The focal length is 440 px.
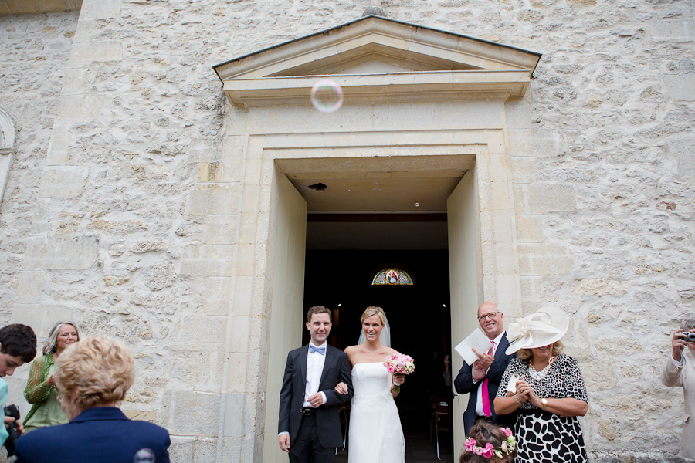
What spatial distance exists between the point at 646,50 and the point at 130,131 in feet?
16.7

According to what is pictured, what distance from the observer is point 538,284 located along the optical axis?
146 inches

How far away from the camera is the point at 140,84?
15.2 feet

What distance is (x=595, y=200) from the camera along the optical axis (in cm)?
387

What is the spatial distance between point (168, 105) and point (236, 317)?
2.32 m

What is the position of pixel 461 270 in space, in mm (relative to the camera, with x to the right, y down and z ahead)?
(1155, 396, 4496)

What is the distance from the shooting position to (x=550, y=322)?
266cm

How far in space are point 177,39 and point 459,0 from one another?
3020 millimetres

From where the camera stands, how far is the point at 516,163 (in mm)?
4012

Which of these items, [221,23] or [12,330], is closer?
[12,330]

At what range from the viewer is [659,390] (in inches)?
136

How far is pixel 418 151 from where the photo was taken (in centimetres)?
412

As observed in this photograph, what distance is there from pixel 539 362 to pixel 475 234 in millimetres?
1662

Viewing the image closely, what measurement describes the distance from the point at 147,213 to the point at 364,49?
8.63ft

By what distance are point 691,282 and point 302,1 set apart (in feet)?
14.9

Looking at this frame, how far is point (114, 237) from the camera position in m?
4.18

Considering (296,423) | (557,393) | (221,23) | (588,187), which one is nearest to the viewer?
(557,393)

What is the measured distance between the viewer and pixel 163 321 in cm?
395

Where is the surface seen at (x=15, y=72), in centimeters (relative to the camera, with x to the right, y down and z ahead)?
(-401, -191, 535)

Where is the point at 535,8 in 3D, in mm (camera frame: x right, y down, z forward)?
(1911, -2272, 4504)

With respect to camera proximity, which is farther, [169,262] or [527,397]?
[169,262]

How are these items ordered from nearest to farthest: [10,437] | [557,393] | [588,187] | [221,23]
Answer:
1. [10,437]
2. [557,393]
3. [588,187]
4. [221,23]

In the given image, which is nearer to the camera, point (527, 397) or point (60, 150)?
point (527, 397)
